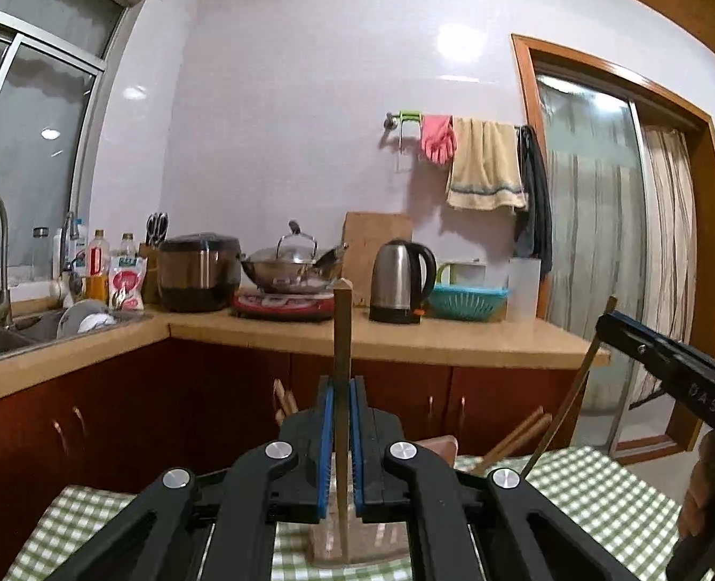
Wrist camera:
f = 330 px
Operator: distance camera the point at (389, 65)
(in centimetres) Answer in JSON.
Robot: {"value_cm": 117.3}
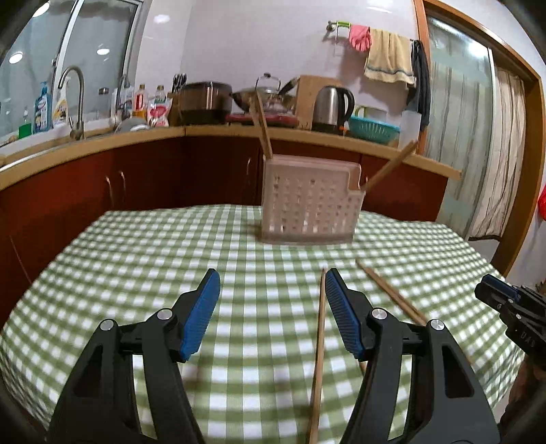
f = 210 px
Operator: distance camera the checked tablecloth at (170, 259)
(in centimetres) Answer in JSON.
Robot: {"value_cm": 29.7}
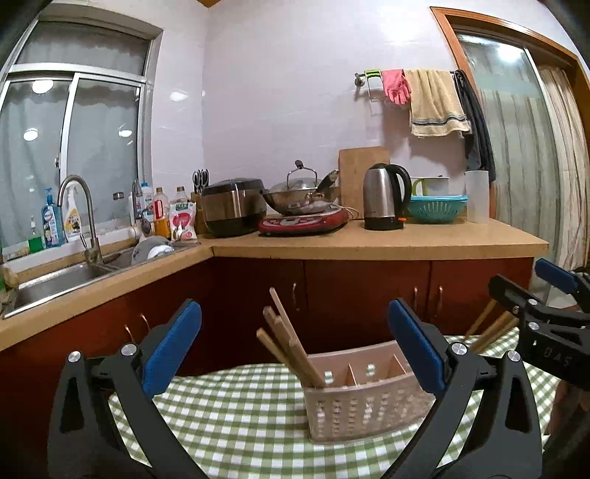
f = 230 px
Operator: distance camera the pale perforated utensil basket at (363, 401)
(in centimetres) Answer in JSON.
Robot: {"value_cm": 19.4}
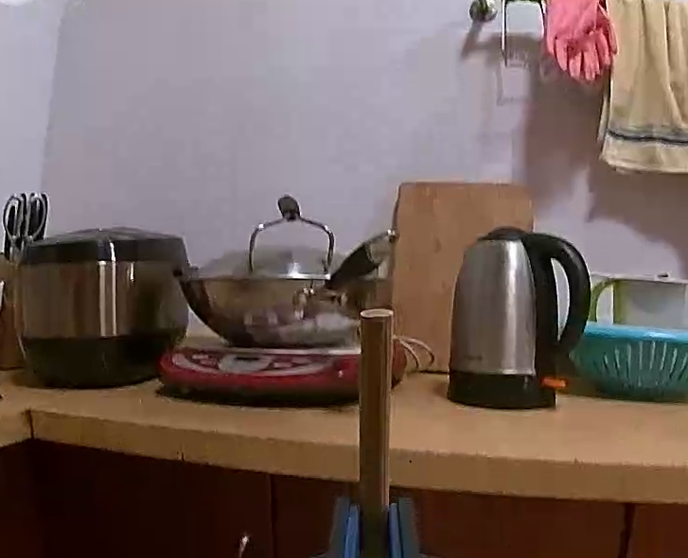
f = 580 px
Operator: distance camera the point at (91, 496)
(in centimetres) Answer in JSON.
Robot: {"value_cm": 64.0}
